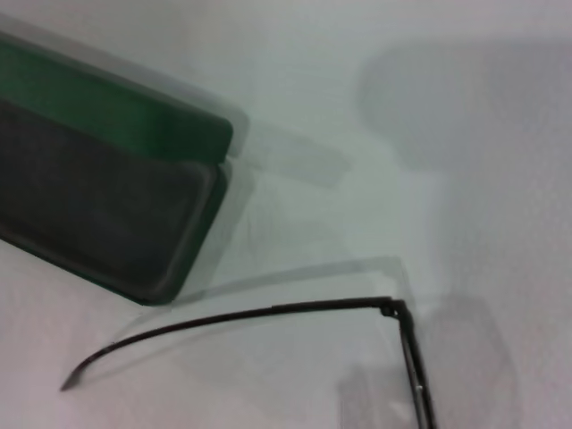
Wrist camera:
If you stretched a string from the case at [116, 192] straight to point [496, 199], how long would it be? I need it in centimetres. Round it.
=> Around 15 centimeters, point to point.
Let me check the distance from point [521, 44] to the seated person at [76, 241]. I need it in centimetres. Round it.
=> I can't find the seated person in this picture.
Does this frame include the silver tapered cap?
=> No.
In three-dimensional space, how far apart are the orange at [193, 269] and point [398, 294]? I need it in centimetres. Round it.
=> No orange in view, so I can't say.
